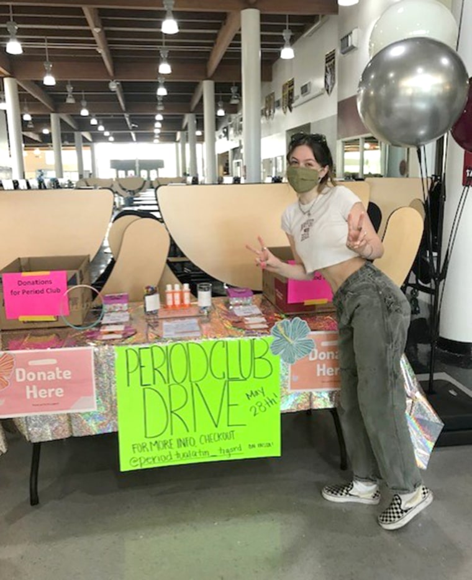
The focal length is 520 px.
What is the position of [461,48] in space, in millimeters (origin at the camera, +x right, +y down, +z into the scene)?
(1399, -1496, 3248)

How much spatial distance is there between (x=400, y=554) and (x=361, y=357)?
0.67 metres

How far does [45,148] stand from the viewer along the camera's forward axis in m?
35.1

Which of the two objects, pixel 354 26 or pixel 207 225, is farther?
pixel 354 26

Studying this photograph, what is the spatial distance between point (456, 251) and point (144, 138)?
31888 mm

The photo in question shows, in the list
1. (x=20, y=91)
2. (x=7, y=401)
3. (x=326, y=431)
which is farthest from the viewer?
(x=20, y=91)

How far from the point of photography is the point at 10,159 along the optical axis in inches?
557

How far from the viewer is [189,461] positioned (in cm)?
197

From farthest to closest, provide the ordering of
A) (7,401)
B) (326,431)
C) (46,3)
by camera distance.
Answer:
(46,3) → (326,431) → (7,401)

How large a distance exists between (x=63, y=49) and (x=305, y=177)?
36.5 feet

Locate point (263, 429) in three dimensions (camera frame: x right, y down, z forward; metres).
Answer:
(0.10, 0.53, 2.01)

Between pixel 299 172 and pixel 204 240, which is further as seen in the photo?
pixel 204 240

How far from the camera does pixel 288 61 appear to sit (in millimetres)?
11375

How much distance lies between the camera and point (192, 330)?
2010 mm

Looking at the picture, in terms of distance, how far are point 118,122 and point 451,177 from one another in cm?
2426

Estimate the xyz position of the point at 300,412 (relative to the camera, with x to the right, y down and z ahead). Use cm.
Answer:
(35, 66, 283)

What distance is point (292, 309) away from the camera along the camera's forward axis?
2.24 metres

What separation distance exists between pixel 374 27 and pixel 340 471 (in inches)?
84.4

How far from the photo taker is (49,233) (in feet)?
8.97

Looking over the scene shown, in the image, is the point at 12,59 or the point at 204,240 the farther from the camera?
the point at 12,59

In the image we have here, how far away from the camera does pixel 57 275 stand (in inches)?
79.1

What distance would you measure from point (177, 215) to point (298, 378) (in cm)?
123

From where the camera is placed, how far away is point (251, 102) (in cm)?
785
